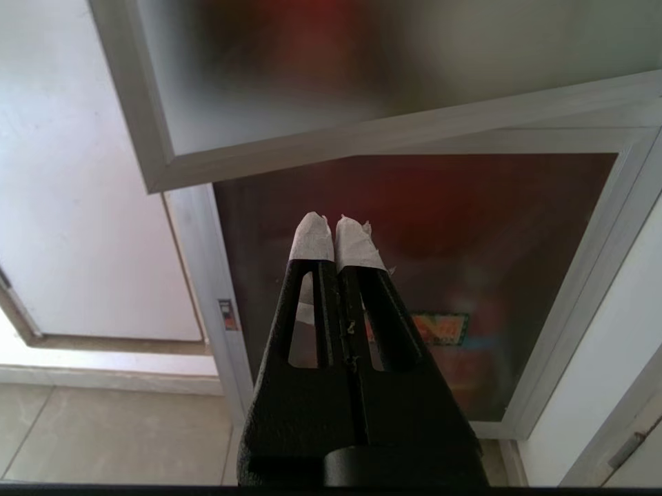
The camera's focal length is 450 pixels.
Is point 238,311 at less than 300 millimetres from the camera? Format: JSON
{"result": false}
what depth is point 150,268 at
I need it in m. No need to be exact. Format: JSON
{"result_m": 1.07}
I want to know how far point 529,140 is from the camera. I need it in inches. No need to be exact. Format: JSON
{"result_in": 24}
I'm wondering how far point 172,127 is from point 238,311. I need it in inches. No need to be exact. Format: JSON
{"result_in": 20}
